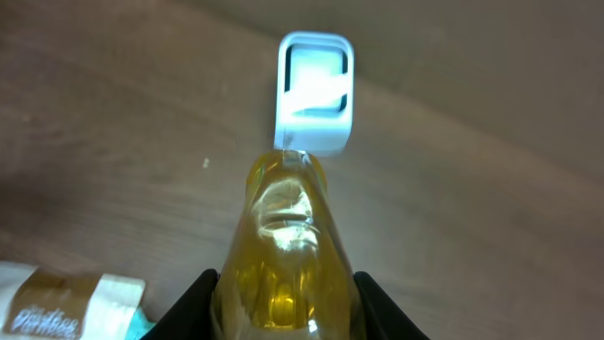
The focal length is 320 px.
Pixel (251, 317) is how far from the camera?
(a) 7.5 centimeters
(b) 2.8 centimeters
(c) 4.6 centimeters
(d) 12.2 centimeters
(a) 7.5 centimeters
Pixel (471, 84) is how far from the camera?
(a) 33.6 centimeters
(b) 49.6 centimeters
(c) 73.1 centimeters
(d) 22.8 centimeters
(b) 49.6 centimeters
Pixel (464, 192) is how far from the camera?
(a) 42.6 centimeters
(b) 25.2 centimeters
(a) 42.6 centimeters
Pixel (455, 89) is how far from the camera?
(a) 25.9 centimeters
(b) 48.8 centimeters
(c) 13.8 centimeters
(b) 48.8 centimeters
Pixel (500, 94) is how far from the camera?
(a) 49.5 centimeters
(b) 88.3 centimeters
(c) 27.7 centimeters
(a) 49.5 centimeters
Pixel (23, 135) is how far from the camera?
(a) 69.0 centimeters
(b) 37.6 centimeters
(b) 37.6 centimeters
